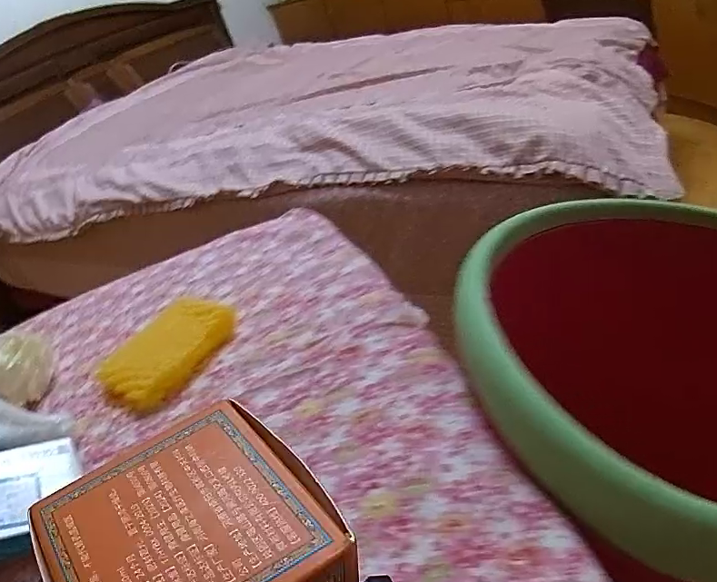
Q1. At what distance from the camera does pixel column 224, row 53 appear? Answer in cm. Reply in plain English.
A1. The camera sees pixel column 224, row 53 at a depth of 272.4 centimeters.

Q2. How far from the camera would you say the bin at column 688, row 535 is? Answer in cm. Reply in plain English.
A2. Relative to the camera, the bin at column 688, row 535 sits at a depth of 15.0 centimeters.

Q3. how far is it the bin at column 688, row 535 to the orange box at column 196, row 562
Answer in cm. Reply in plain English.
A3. The estimated distance from the orange box at column 196, row 562 to the bin at column 688, row 535 is 15.9 centimeters.

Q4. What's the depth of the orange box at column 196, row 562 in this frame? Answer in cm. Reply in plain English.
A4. Relative to the camera, the orange box at column 196, row 562 sits at a depth of 7.7 centimeters.

